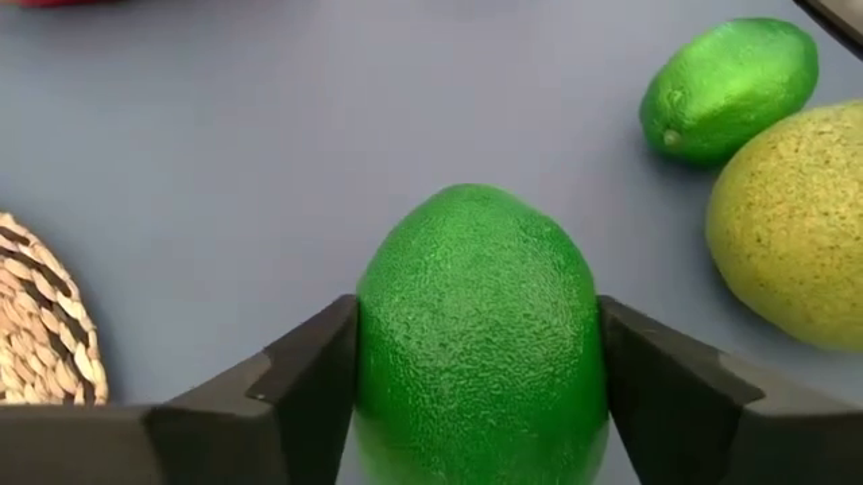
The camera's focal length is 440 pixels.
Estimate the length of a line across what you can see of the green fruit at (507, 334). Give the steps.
Real size: about 5.1 cm
Edges: (360, 334), (598, 334)
Apparent size = 598 - 360 = 238 px
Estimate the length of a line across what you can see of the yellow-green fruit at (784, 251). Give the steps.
Real size: about 6.5 cm
Edges: (784, 119), (784, 330)
Apparent size = 330 - 119 = 211 px
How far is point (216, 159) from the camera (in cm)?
18.7
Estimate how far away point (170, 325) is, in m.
0.15
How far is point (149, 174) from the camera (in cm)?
18.4
